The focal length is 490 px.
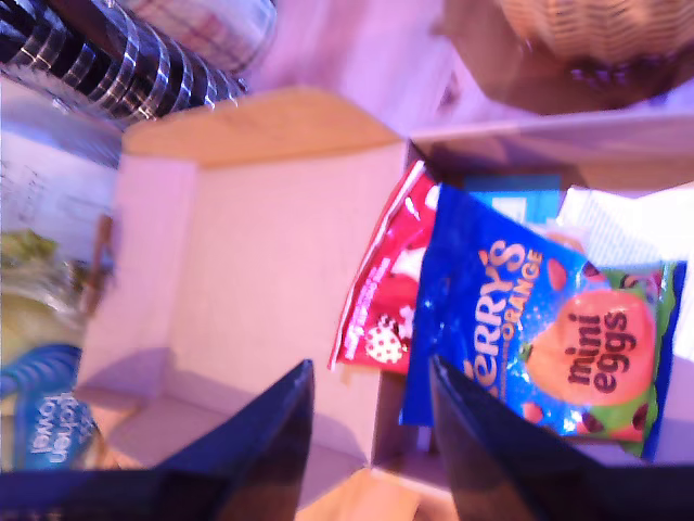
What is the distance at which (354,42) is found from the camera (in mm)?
411

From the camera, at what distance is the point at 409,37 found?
0.385 meters

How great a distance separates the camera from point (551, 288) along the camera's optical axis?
246mm

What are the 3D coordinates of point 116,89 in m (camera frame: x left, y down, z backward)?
(0.170, -0.127, -0.353)

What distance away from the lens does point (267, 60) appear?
456mm

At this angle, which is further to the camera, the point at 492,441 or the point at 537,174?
the point at 537,174

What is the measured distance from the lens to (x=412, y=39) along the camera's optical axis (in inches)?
15.10

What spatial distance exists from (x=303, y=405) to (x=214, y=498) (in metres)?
0.047

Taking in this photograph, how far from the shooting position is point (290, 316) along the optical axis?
1.035 feet

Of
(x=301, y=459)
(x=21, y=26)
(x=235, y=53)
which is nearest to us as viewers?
(x=301, y=459)

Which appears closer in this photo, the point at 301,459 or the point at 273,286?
the point at 301,459

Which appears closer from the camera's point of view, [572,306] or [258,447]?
[258,447]

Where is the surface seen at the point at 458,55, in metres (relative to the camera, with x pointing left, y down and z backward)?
(-0.076, -0.155, -0.362)

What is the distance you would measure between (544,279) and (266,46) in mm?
347

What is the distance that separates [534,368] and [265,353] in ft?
0.544

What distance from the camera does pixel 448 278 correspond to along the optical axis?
0.241m

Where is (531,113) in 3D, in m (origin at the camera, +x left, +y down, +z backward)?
(-0.118, -0.102, -0.328)

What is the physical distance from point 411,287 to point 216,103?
254 millimetres

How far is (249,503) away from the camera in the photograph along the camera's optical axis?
8.3 cm

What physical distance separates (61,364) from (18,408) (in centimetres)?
4.3

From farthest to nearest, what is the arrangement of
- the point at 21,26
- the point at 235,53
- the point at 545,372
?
the point at 235,53
the point at 21,26
the point at 545,372

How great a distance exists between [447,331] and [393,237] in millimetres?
63

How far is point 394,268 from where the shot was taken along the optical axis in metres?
0.267
